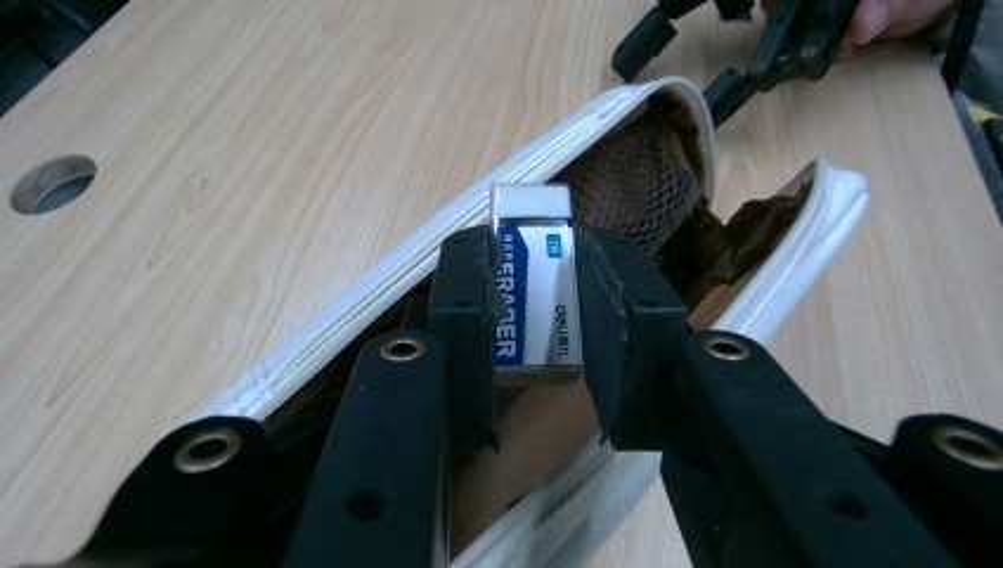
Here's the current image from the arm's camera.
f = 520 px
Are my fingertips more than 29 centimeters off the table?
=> Nope.
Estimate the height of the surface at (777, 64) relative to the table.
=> Around 4.7 centimeters.
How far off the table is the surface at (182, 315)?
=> Around 0.0 centimeters.
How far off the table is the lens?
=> Around 20.8 centimeters.
